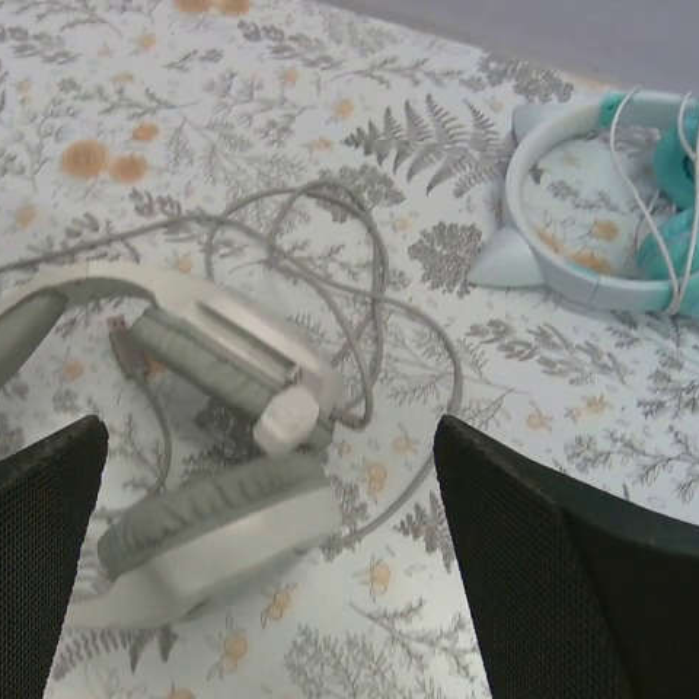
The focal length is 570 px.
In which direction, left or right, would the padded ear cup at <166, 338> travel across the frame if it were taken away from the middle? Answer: left
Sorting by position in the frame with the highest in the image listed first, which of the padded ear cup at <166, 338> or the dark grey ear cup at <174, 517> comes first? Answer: the padded ear cup
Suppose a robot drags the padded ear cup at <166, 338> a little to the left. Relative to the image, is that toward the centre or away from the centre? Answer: away from the centre
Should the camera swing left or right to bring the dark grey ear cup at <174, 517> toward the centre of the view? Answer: left
